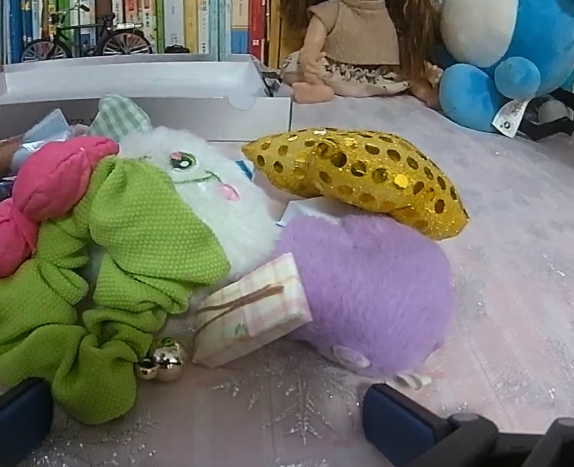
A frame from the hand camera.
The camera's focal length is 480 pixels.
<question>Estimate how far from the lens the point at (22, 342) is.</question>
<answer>131 mm.</answer>
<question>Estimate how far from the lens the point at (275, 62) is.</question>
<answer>619 mm.</answer>
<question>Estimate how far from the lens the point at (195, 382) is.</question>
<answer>155 mm.</answer>
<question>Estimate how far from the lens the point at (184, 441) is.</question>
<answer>134 mm.</answer>
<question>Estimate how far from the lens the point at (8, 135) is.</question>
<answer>315 mm.</answer>
